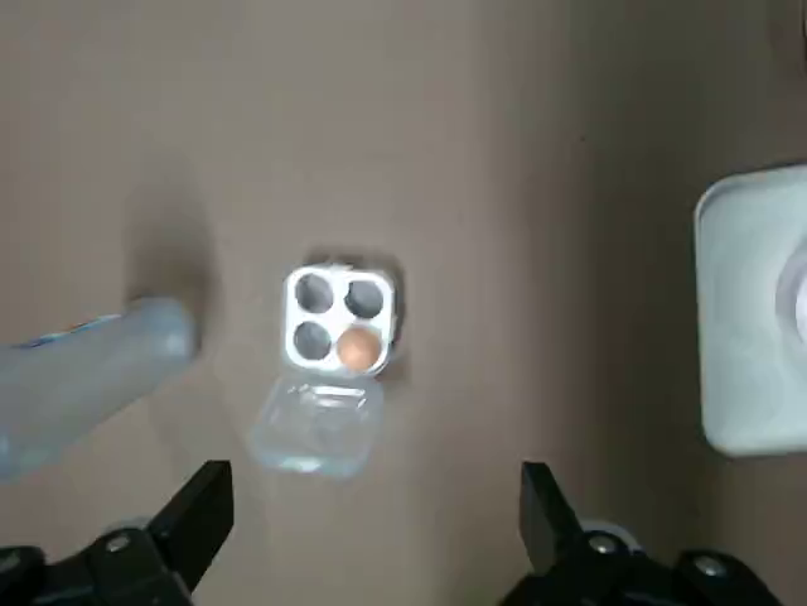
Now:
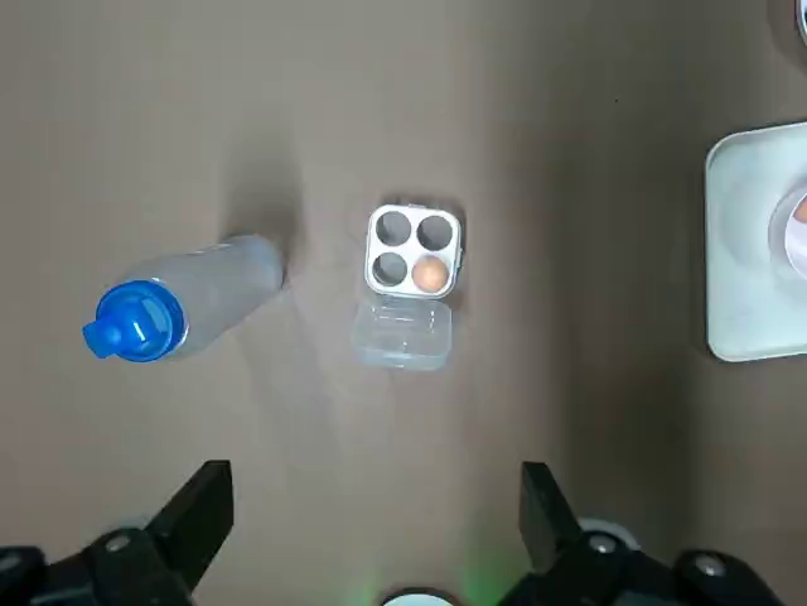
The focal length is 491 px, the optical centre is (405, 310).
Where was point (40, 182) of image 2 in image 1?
out of view
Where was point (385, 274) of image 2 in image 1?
[306, 346]
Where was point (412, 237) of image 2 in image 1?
[337, 305]
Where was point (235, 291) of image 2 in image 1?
[100, 380]
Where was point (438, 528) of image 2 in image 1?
out of view
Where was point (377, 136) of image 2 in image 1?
[297, 184]
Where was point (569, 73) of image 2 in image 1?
[524, 108]
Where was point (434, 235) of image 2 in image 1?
[364, 300]
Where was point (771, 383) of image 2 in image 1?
[782, 480]
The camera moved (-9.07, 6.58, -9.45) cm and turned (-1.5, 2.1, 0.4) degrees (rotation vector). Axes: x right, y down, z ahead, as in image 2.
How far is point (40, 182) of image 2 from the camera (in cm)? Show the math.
In image 1: out of view, so can't triangulate
Depth ≈ 59.2 cm
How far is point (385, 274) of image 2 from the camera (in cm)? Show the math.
In image 1: (306, 346)
Lens distortion: small
With the camera's turn undone = (306, 346) rotated by (1.5, -2.1, -0.4) degrees = (288, 334)
Disparity in x = 288 − 385 = -97 px
Pixels from centre = 288 − 405 = -117 px
Depth = (focal length × move right − pixels from centre × move ahead) / disparity = (491 × (-9.07) − (-117) × (-9.45)) / (-97) = (-4453.37 − 1105.65) / (-97) = -5559.02 / (-97) = 57.3 cm
